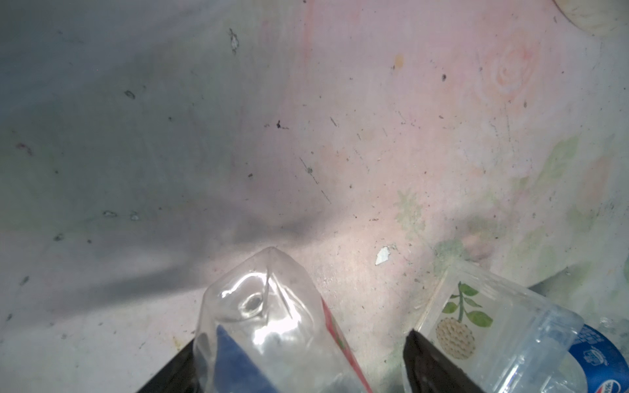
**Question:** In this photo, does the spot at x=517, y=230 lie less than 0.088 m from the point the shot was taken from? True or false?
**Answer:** false

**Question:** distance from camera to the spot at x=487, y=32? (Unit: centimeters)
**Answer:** It's about 12.9 cm away.

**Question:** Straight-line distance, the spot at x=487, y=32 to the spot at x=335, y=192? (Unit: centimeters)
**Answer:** My estimate is 12.5 cm.

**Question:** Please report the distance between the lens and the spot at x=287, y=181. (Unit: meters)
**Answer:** The spot at x=287, y=181 sits about 0.115 m away.

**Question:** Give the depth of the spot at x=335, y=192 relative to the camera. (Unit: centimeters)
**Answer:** Somewhere near 12.5 cm.

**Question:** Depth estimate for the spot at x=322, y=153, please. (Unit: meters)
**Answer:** Around 0.117 m.

